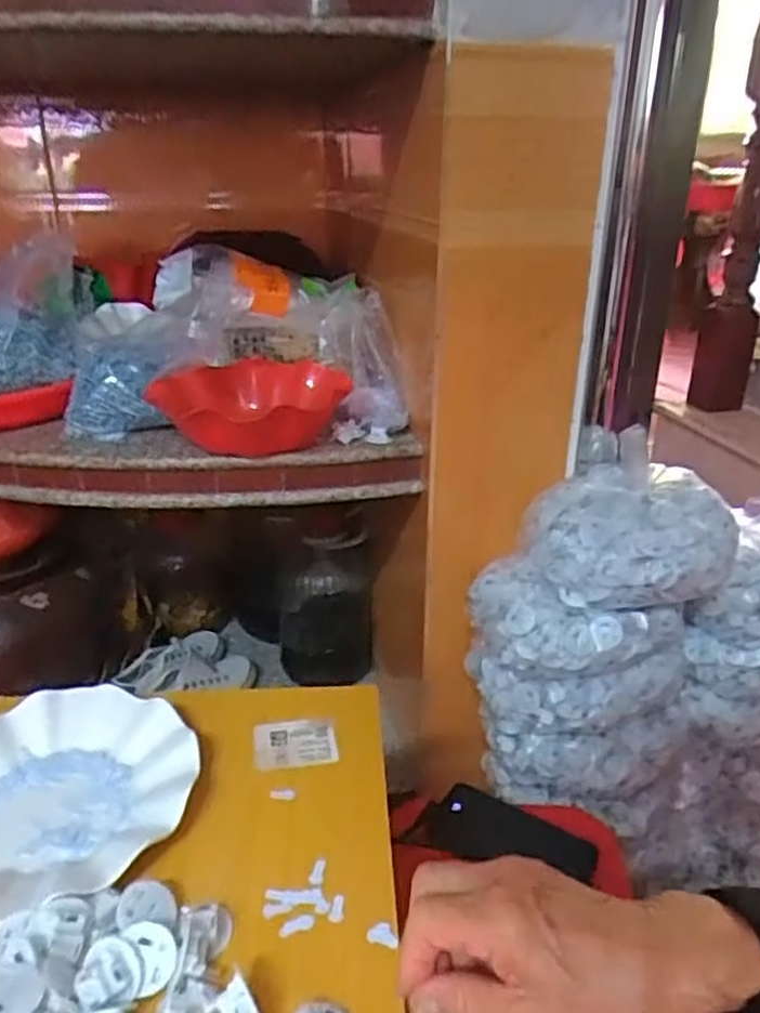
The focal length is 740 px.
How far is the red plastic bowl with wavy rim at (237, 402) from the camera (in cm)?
89.8
